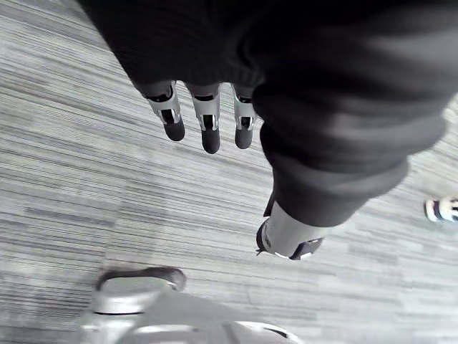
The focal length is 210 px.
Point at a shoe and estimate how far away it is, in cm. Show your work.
Location: (444, 209)
Opposite edges: (440, 198), (440, 221)
Size in pixels = 221 − 198 = 23 px
Physical size ≈ 9.2 cm
Depth = focal length × physical size / size in pixels = 210 × 9.2 / 23 = 84.0 cm
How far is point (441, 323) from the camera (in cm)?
79.3
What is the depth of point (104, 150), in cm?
45.9
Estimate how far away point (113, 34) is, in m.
0.067
